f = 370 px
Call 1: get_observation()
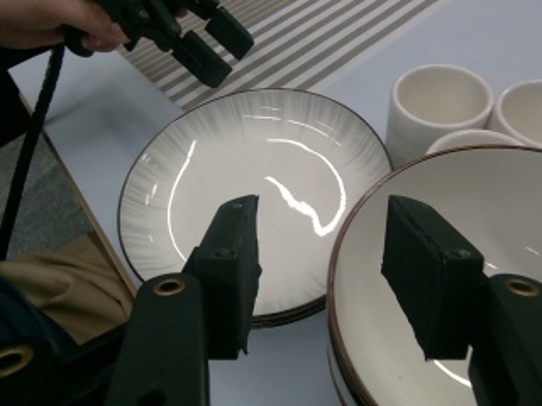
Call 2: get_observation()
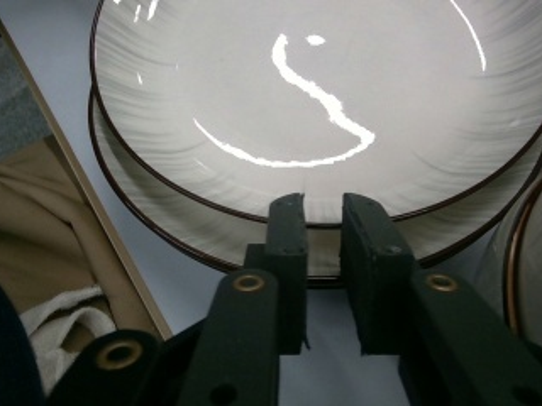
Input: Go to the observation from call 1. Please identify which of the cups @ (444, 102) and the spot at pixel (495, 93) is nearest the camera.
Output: cups @ (444, 102)
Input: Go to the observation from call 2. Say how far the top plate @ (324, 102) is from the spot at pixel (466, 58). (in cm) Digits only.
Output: 6.7
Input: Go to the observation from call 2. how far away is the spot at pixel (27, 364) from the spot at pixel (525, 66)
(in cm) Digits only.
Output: 23.0
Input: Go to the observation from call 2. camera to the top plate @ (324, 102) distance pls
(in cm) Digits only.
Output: 16.7
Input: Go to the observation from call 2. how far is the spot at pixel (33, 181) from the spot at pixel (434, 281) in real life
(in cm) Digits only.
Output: 21.8
